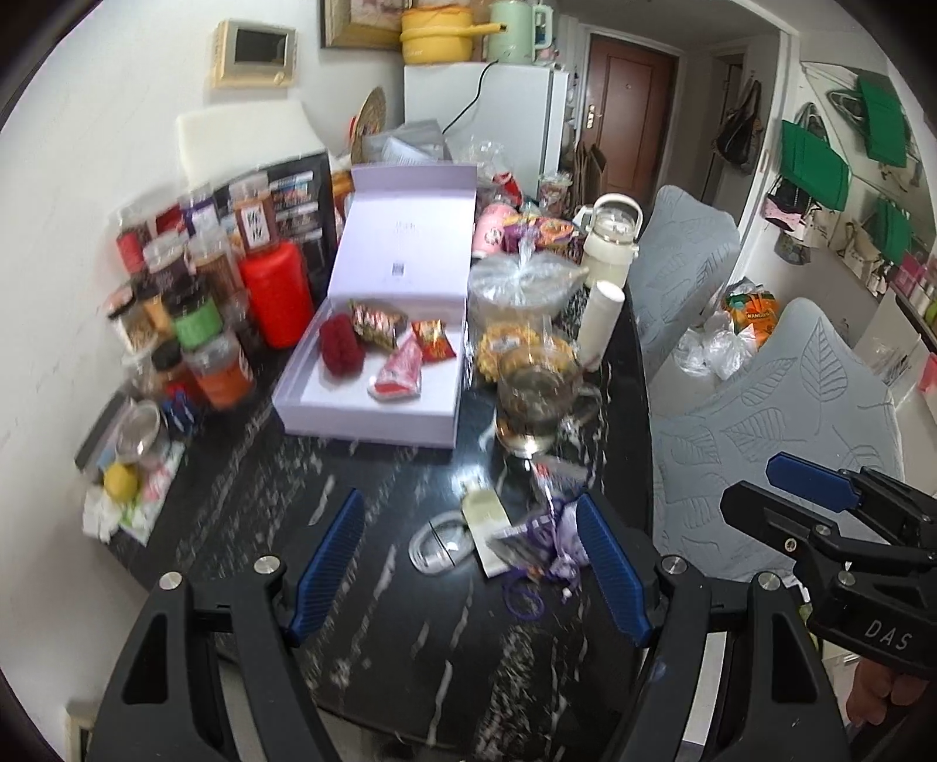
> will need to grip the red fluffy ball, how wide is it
Around 5.3cm
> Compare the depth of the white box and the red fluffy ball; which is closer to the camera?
The red fluffy ball
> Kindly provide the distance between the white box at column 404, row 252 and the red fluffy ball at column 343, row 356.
Around 20.2cm
